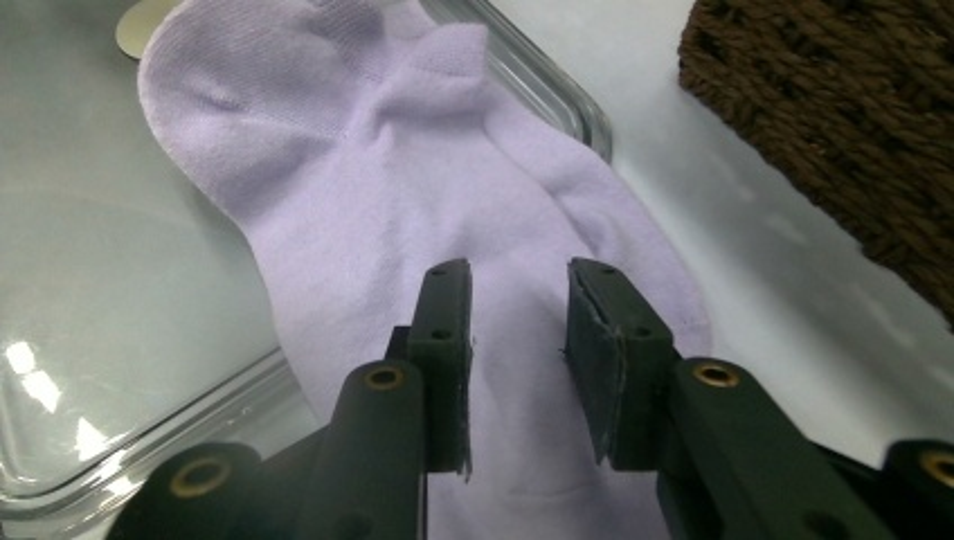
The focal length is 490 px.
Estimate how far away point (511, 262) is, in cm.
10.7
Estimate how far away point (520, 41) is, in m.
0.175
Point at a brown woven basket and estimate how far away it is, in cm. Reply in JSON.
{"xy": [822, 73], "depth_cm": 12.2}
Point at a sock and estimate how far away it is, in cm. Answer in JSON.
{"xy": [383, 169], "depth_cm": 11.8}
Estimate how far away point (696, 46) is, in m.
0.152
